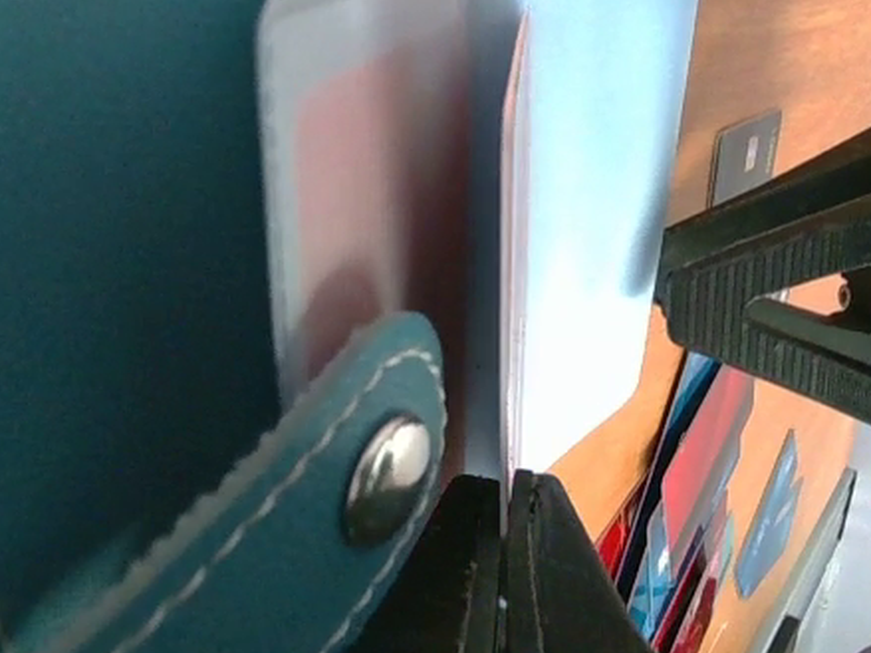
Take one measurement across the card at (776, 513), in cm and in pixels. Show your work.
Physical size ≈ 8.3 cm
Opposite edges: (744, 597), (797, 460)
Size in pixels = √((797 − 744)² + (597 − 460)²) = 147 px
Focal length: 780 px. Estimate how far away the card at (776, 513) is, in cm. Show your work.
Distance from the camera = focal length × physical size ÷ size in pixels = 780 × 8.3 ÷ 147 = 44.0 cm
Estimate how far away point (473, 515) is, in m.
0.081
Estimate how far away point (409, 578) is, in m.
0.068
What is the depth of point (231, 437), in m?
0.085
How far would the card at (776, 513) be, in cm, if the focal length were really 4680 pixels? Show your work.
Distance from the camera = focal length × physical size ÷ size in pixels = 4680 × 8.3 ÷ 147 = 264.2 cm
